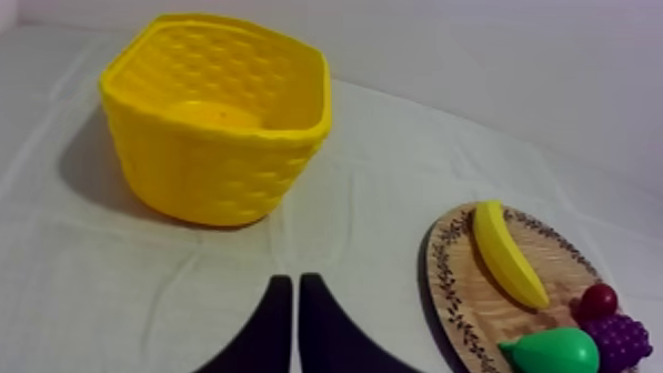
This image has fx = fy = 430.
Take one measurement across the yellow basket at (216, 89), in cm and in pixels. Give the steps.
Physical size ≈ 17.9 cm
Edges: (109, 119), (330, 119)
Apparent size = 330 - 109 = 221 px
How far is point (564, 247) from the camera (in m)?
0.507
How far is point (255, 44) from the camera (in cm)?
47.7
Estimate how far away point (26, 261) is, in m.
0.305
